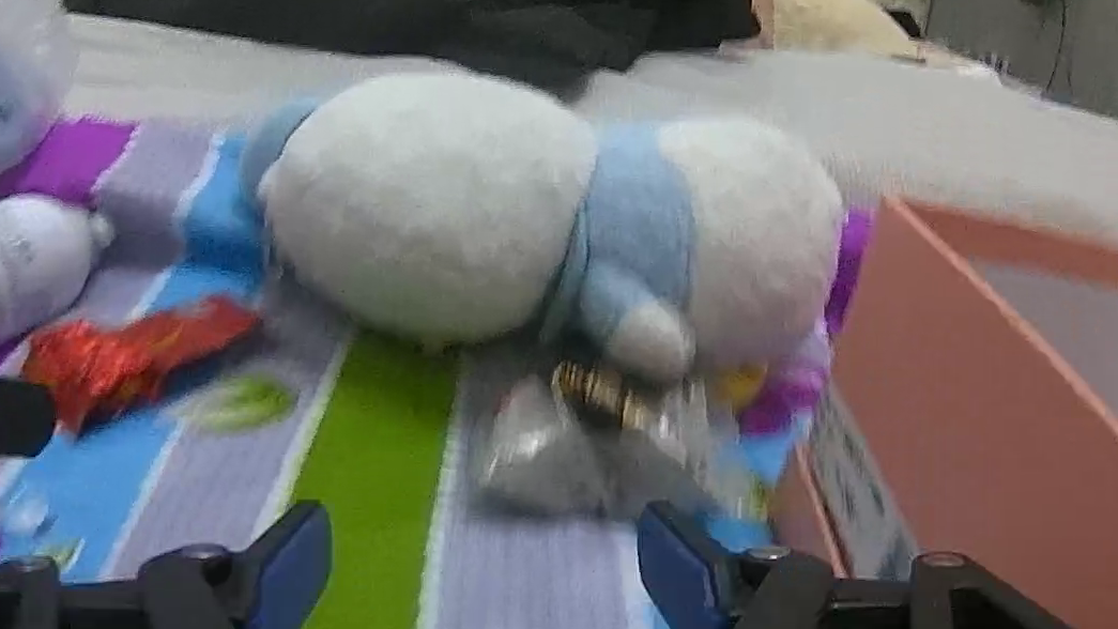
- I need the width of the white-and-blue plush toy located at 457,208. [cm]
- Approximately 9.1 cm.
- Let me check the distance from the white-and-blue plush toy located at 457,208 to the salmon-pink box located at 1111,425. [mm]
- Approximately 216 mm.
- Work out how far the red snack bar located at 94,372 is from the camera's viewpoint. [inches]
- Approximately 10.5 in.
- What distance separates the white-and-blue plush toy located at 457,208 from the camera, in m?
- Approximately 0.275 m.
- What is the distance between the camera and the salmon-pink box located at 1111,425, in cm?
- Approximately 9.8 cm.
